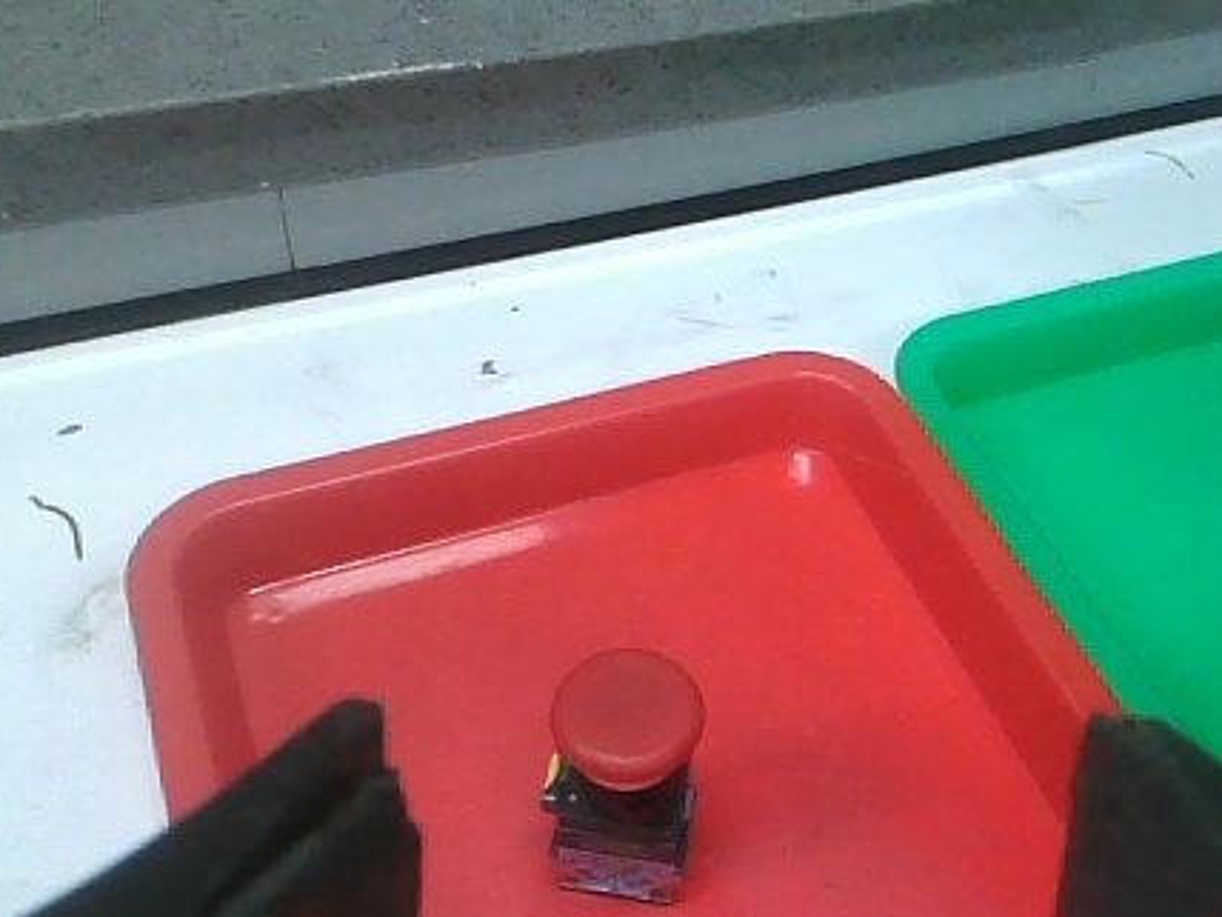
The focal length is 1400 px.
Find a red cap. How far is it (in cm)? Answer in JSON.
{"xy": [626, 707], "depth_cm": 34.9}
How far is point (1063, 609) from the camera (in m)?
0.445
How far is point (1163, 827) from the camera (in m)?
0.097
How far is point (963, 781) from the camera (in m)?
0.430
